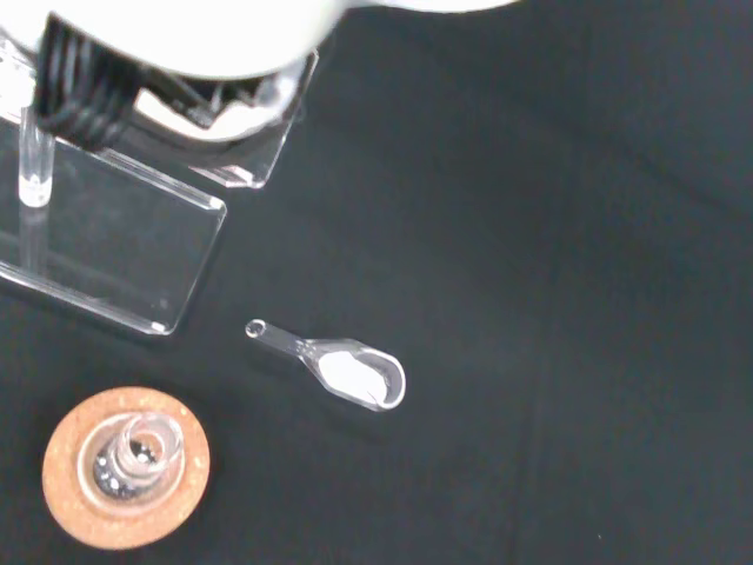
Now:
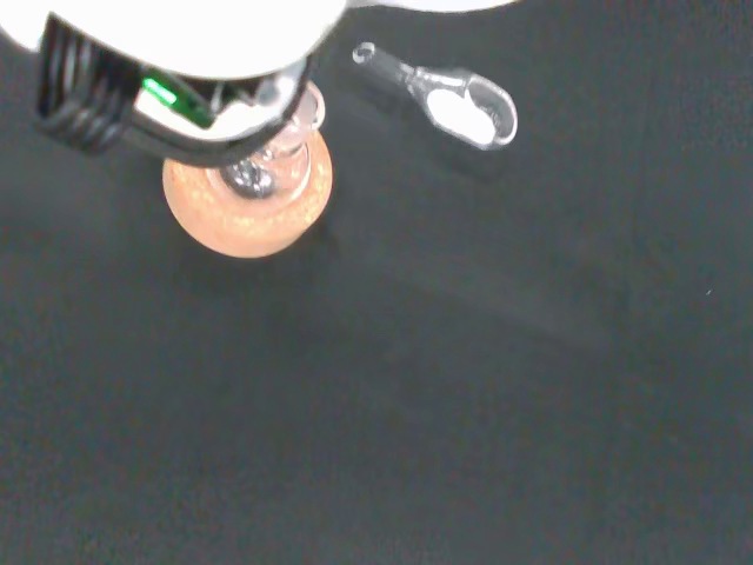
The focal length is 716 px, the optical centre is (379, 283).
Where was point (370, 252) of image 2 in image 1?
[250, 529]
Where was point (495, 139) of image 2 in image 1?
[387, 399]
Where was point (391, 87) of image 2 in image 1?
[283, 356]
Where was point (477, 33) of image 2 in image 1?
[372, 293]
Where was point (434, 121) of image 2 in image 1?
[326, 385]
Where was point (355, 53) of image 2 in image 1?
[248, 329]
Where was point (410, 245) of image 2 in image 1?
[292, 517]
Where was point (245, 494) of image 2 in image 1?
out of view
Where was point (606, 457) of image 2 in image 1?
out of view
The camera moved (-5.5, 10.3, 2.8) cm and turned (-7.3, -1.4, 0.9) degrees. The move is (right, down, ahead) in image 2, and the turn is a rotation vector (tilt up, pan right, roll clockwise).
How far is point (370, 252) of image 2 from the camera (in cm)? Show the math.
Match in image 1: (250, 529)
Lens distortion: small
Corrected for the turn = (250, 529) rotated by (7.3, 1.4, -0.9) degrees = (275, 432)
Shift in y = 432 - 252 = 180 px
Pixels from centre = 432 - 283 = 149 px
Depth = (focal length × move down - pixels from centre × move ahead) / shift = (716 × 10.3 - 149 × 2.8) / 180 = (7374.8 - 417.2) / 180 = 6957.6 / 180 = 38.7 cm
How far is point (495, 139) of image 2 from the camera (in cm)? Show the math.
Match in image 1: (387, 399)
Lens distortion: small
Corrected for the turn = (387, 399) rotated by (7.3, 1.4, -0.9) degrees = (405, 307)
Shift in y = 307 - 139 = 168 px
Pixels from centre = 307 - 283 = 24 px
Depth = (focal length × move down - pixels from centre × move ahead) / shift = (716 × 10.3 - 24 × 2.8) / 168 = (7374.8 - 67.2) / 168 = 7307.6 / 168 = 43.5 cm
